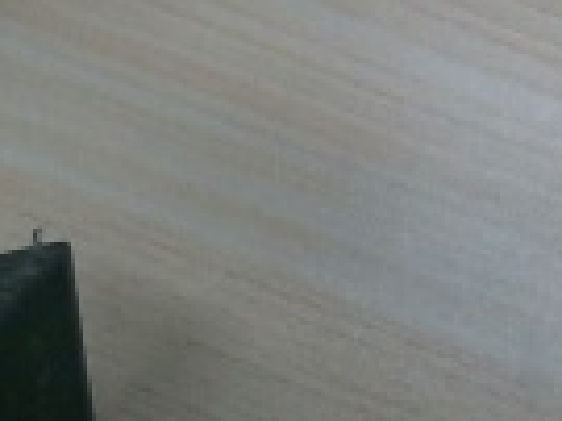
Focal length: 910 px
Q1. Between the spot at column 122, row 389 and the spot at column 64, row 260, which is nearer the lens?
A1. spot at column 64, row 260

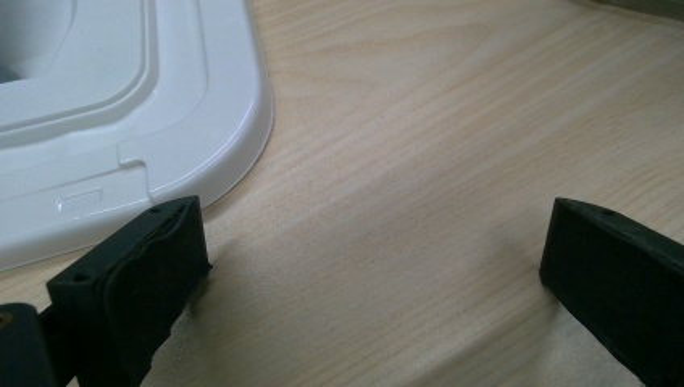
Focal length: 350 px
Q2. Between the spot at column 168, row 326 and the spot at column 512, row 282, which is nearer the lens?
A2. spot at column 168, row 326

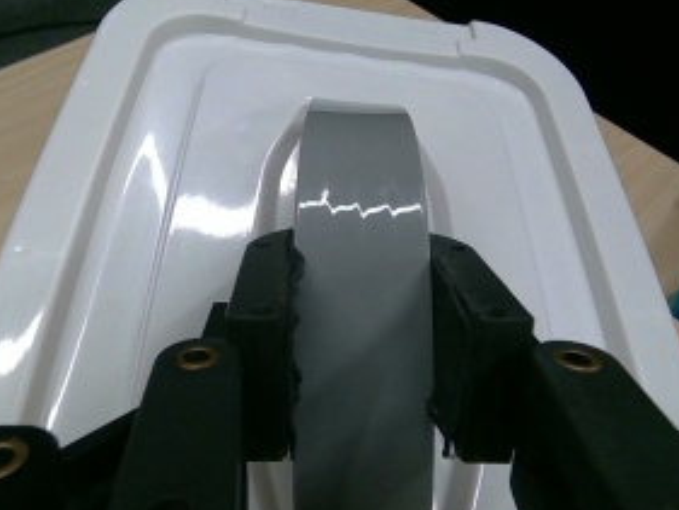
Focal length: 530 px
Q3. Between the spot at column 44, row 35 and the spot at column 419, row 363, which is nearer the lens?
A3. spot at column 419, row 363

